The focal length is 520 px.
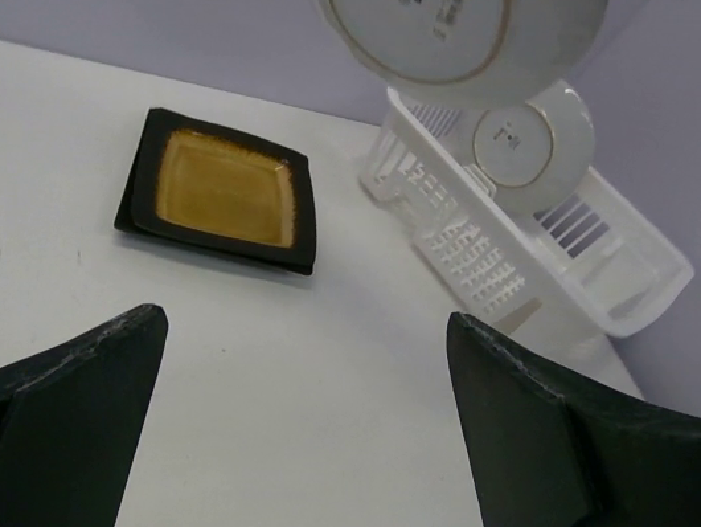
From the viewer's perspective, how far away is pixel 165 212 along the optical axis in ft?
1.694

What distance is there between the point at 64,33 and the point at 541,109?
62.7 centimetres

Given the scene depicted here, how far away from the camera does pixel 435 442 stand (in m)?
0.531

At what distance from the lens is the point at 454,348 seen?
0.144 meters

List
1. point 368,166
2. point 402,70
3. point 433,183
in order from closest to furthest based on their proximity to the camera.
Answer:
point 402,70, point 433,183, point 368,166

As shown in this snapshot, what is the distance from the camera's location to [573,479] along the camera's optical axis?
78 millimetres

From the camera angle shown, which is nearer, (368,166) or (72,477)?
(72,477)

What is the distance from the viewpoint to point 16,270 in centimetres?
43.2

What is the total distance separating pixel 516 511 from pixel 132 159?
57.2cm

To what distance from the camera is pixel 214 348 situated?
477mm

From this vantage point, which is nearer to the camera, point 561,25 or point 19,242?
point 561,25

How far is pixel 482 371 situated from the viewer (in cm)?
12.0

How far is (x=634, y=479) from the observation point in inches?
2.51

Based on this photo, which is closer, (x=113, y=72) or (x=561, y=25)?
(x=561, y=25)

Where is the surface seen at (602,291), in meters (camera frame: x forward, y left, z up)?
(0.793, -0.376, -0.043)

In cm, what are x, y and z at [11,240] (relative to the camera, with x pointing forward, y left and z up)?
(44.6, 30.3, 2.1)

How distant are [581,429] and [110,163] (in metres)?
0.576

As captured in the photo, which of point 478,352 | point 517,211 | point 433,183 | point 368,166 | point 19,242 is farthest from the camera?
point 517,211

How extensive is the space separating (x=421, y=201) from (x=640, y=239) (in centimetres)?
34.2

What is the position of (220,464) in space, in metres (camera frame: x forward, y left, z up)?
(0.417, 0.106, -0.163)

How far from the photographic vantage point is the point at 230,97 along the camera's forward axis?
28.71 inches

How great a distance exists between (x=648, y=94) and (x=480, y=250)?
0.427m

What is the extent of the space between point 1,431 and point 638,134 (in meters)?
0.924
